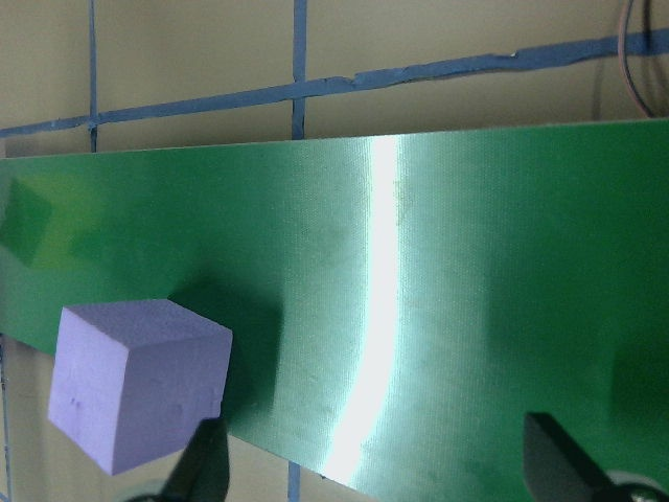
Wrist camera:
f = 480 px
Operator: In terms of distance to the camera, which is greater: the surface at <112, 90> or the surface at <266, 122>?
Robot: The surface at <112, 90>.
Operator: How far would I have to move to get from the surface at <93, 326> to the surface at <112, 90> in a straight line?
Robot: 27.7 centimeters.
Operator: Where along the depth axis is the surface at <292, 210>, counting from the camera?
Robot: 22.0 centimeters.
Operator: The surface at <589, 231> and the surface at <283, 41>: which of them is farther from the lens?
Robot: The surface at <283, 41>.
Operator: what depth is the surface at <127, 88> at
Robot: 40.0 centimeters.
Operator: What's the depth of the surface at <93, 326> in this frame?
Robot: 21.2 centimeters.
